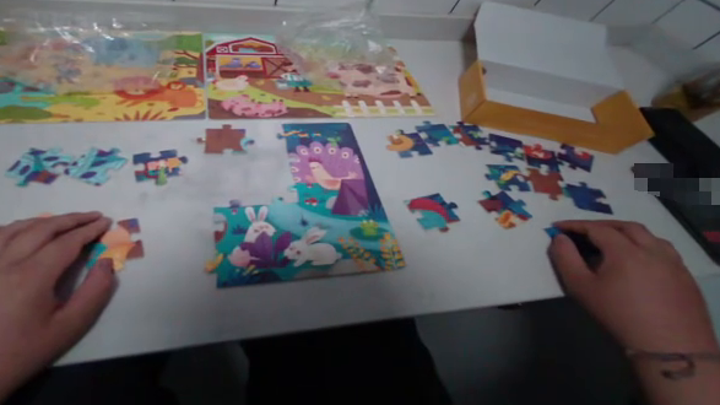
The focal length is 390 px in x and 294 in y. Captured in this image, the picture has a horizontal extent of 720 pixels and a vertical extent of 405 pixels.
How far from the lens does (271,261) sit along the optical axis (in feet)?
1.230

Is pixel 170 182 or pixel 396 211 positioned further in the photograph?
pixel 396 211

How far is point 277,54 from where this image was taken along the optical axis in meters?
0.523

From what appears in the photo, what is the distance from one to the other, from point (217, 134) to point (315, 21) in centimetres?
28.3

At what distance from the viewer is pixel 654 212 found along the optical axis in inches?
21.55

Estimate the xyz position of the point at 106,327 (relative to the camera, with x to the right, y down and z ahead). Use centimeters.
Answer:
(-19.1, 12.4, 31.0)

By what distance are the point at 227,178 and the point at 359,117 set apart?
0.205m

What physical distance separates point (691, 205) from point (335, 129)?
43.8 cm

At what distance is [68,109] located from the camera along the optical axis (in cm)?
38.1

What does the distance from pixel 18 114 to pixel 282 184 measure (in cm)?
30.9

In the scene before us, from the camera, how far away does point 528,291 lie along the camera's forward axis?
0.436m

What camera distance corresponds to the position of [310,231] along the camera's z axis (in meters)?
0.401

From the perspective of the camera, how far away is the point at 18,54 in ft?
1.220

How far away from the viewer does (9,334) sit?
244 millimetres

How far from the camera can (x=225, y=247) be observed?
1.211 ft

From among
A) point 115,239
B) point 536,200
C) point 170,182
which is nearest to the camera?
point 115,239

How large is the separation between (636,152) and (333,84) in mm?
434

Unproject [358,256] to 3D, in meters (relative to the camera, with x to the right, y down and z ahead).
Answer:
(-0.004, 0.064, 0.404)

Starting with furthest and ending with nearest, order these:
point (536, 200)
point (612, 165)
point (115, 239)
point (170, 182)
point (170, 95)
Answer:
point (612, 165), point (536, 200), point (170, 95), point (170, 182), point (115, 239)

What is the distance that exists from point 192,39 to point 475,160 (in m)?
0.451

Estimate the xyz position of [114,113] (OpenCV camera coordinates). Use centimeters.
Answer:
(-28.0, -12.8, 39.7)

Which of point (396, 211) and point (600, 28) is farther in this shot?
point (600, 28)
